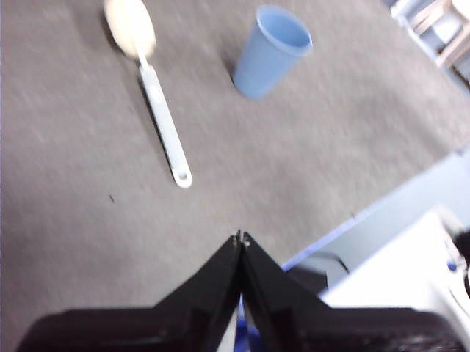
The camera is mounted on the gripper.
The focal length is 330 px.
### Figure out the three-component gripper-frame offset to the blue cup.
Right by 3.6 cm / up by 7.5 cm / forward by 34.1 cm.

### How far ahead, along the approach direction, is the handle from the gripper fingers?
Roughly 25.8 cm.

